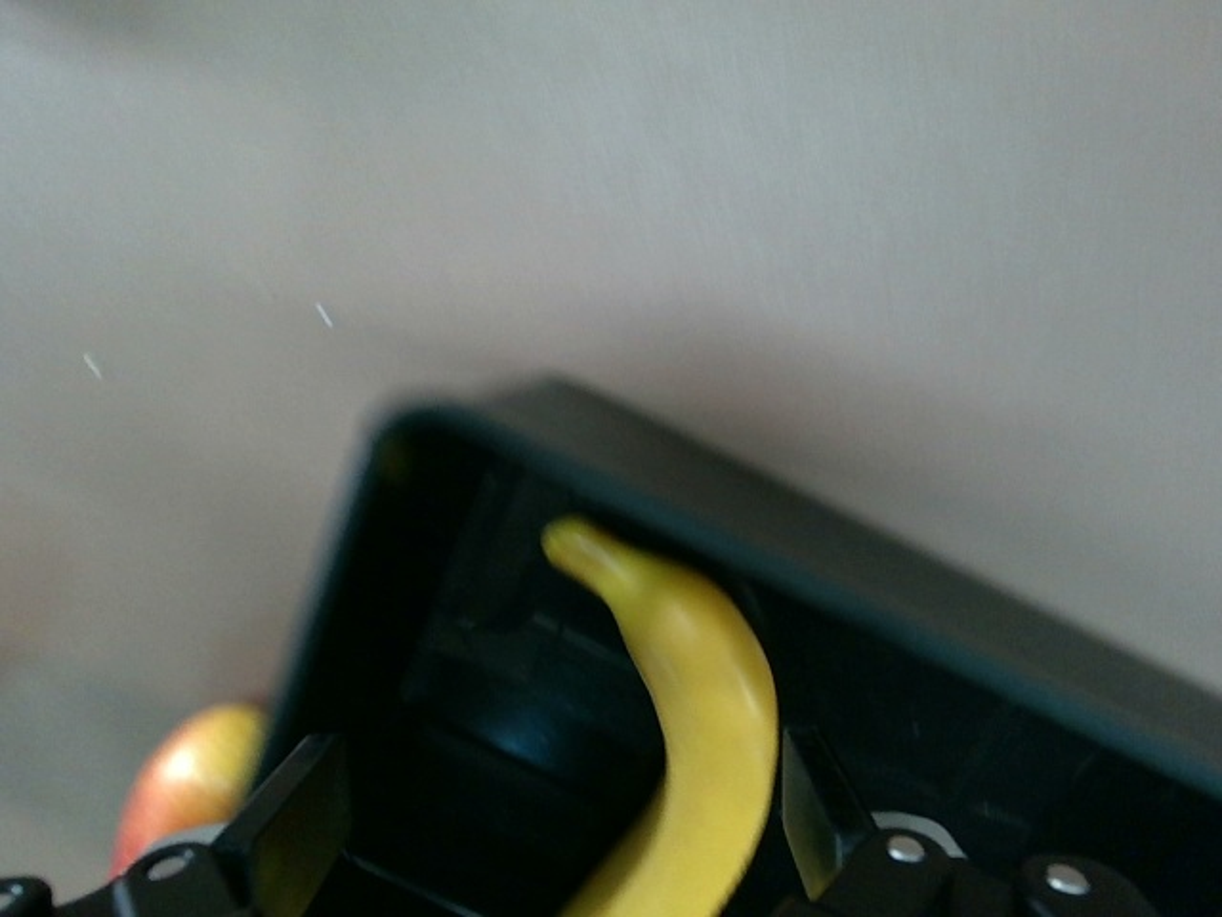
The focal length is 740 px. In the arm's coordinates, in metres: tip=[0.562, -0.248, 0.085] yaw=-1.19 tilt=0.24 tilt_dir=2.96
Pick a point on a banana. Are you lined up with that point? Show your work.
Banana: at (695, 728)
Going straight down, the gripper lands at: (613, 600)
Error right in the picture ≈ 0.027 m
Error up in the picture ≈ -0.038 m
Picture right, in the arm's axes = (cos(yaw), sin(yaw)) = (cos(-1.19), sin(-1.19)) = (0.372, -0.928)
Picture up, in the arm's axes = (-sin(yaw), cos(yaw)) = (0.928, 0.372)
Move = error right × picture right + error up × picture up = 0.027 × (0.372, -0.928) + (-0.038) × (0.928, 0.372) = (-0.025, -0.039) m
Target = tip + move = (0.562, -0.248) + (-0.025, -0.039) = (0.537, -0.287) m
Distance to move = √((-0.025)² + (-0.039)²) = 0.046 m
Lined up (within 0.02 m)? 0.046 ≥ 0.02, so no
